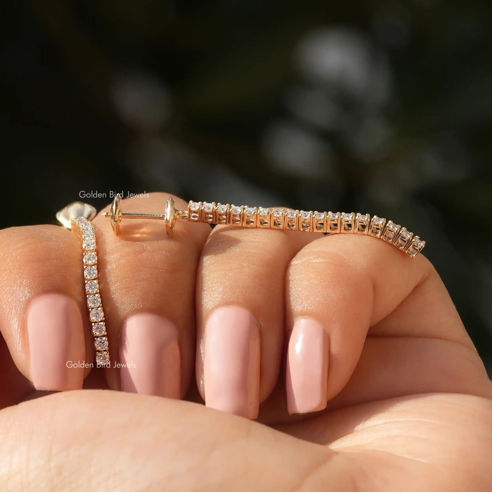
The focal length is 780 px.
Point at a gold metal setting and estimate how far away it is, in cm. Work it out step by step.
Location: (278, 222)
Edges: (105, 212), (423, 242)
Span in pixels = √((423 − 105)² + (242 − 212)²) = 319 px
Actual span ≈ 5.4 cm
Distance from the camera = focal length × actual span / span in pixels = 780 × 5.4 / 319 = 13.2 cm
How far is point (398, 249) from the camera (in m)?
0.134
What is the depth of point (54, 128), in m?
0.176
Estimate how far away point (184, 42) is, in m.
0.170
